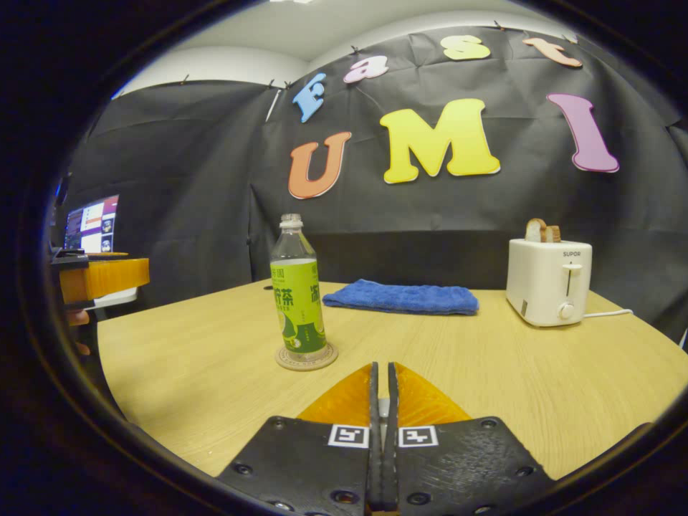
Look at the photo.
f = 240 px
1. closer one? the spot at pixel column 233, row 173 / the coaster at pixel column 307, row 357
The coaster at pixel column 307, row 357
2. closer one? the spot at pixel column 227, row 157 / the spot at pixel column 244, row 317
The spot at pixel column 244, row 317
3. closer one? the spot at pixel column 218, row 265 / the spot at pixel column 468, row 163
The spot at pixel column 468, row 163
